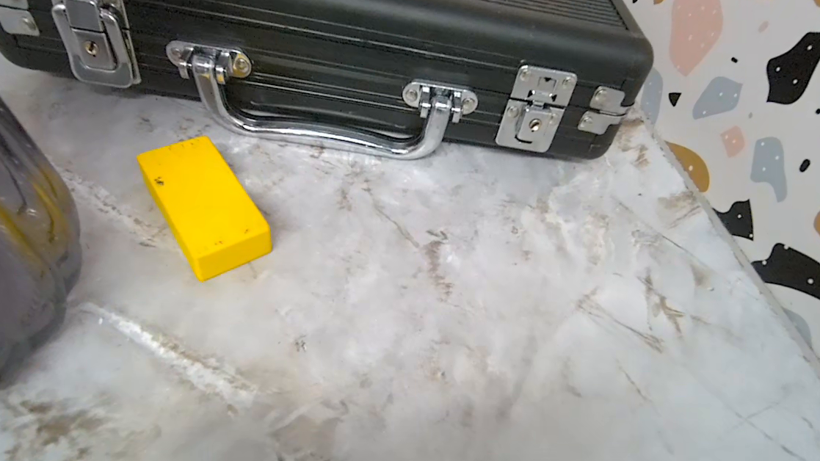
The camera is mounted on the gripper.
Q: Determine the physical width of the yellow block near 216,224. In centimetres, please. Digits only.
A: 3.0
